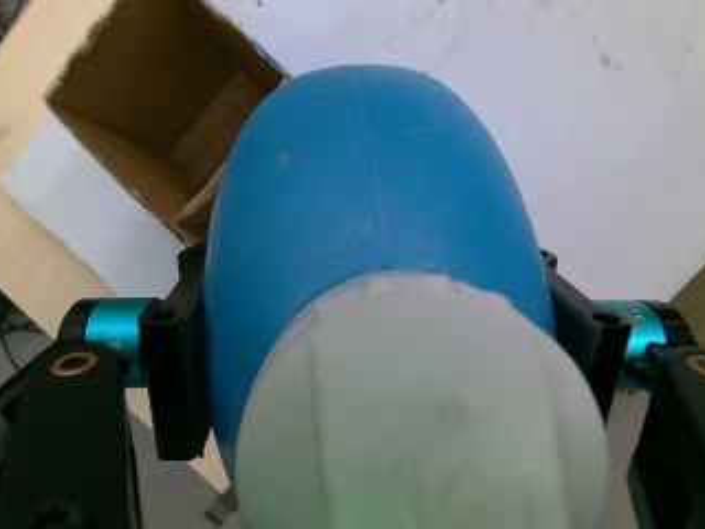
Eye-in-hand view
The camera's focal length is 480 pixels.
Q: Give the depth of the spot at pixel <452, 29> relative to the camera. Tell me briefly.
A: From the viewpoint of this photo, the spot at pixel <452, 29> is 378 millimeters away.
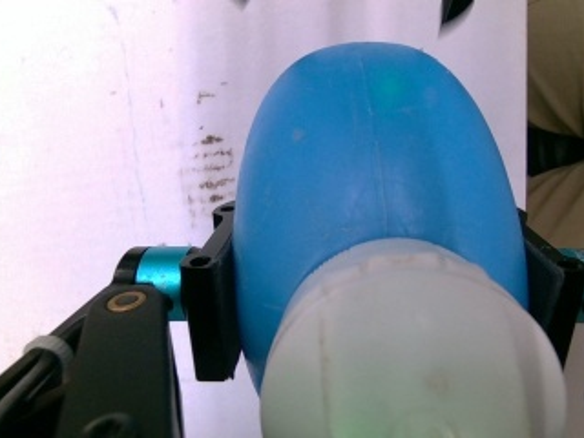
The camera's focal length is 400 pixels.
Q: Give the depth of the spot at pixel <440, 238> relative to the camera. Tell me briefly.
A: From the viewpoint of this photo, the spot at pixel <440, 238> is 77 millimeters away.
